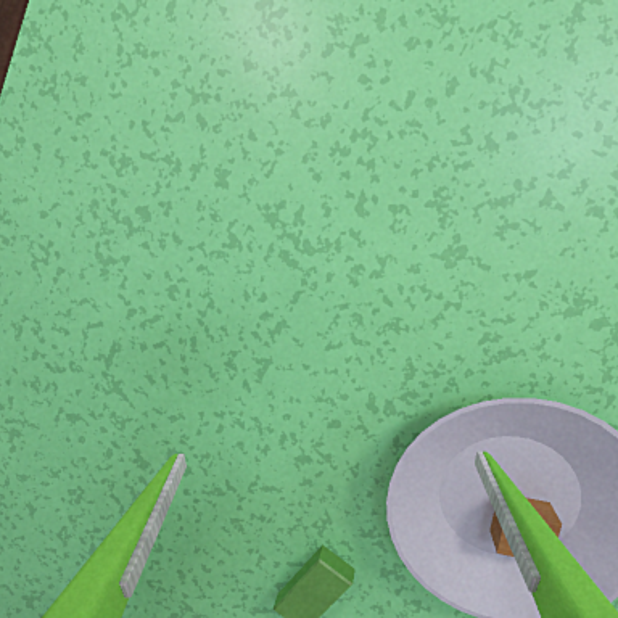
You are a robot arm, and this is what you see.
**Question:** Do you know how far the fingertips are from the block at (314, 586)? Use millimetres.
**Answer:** 194 millimetres.

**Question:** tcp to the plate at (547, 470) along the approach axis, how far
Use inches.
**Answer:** 2.8 inches.

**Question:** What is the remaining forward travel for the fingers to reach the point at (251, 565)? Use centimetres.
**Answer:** 8.4 centimetres.

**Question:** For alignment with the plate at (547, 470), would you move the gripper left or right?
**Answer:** Right.

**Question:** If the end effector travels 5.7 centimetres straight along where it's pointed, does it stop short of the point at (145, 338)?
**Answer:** Yes.

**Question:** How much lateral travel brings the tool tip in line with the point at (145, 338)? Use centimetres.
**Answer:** Left 12.8 centimetres.

